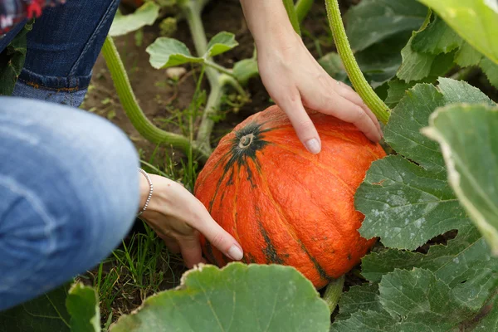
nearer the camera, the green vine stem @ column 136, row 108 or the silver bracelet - The silver bracelet
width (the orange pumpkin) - 8.5 inches
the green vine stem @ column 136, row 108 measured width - 0.8 inches
